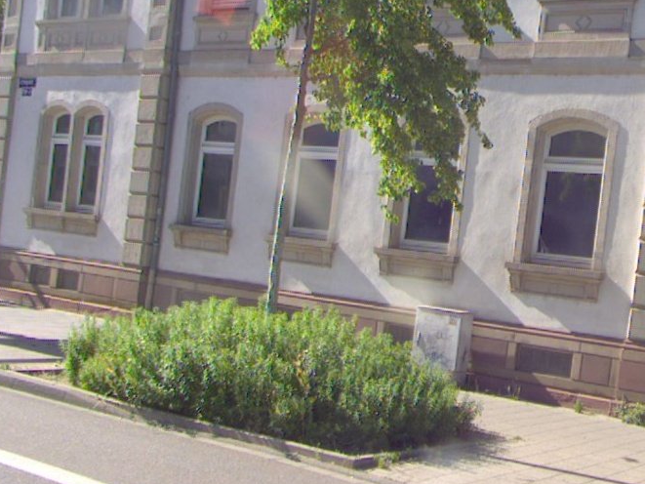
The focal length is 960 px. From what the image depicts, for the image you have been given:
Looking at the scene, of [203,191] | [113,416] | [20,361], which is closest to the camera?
[113,416]

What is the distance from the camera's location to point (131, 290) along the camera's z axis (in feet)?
60.9

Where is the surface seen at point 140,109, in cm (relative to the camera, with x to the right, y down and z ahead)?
(-319, -230, 1889)

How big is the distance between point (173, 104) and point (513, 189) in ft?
24.6

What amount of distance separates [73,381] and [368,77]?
4503mm

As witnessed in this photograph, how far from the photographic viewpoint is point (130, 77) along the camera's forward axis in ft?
63.4

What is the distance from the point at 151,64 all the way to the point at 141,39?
0.69m

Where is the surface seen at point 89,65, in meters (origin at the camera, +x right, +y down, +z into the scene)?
(-4.31, -3.21, 20.12)

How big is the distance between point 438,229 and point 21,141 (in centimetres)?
1050

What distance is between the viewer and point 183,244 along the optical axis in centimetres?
1823

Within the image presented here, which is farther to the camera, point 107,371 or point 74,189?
point 74,189

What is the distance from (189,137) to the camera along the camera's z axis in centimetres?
1832

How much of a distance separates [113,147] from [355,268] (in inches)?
248

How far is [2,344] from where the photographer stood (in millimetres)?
13610

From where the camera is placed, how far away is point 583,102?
1292 cm

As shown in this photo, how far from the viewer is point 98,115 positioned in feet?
66.3

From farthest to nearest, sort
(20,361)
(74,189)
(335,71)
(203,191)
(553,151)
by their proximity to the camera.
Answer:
(74,189) → (203,191) → (553,151) → (20,361) → (335,71)

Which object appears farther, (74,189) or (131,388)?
(74,189)

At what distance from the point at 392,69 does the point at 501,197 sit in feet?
14.3

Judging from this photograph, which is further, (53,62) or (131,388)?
(53,62)

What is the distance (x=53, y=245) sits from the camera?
20493 mm

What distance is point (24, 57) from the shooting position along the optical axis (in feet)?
71.1

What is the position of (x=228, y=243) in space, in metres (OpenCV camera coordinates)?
(-1.54, 0.04, 17.37)
